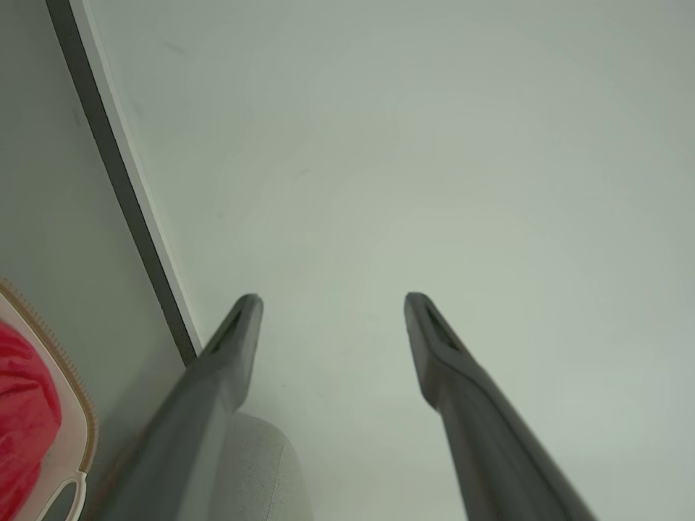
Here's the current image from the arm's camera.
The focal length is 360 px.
<question>Distance of the pale wall at pixel (512,145) relative to point (146,148)? Answer in centimeters.</question>
<answer>64.1</answer>
<question>I'd like to know which is nearer the camera: point (363,218) or point (570,388).</question>
<answer>point (363,218)</answer>
<question>distance from camera to the pale wall at pixel (512,145)? Answer in centimeters.</question>
<answer>60.3</answer>
<question>I want to know how far point (146,148) is from the camera. Answer in centimeters.</question>
<answer>62.8</answer>
<question>Please estimate how far point (570,388) lies from point (331,310). Answer in centimeters.</question>
<answer>61.1</answer>
<question>Looking at this photo, would you say point (180,301) is nearer to the camera than point (51,270)? Write 1 for yes and 0 for no.</question>
<answer>0</answer>
<question>If you stretched a string from point (363,218) straight to point (180,301), how long would it be? Answer in centimeters.</question>
<answer>45.9</answer>
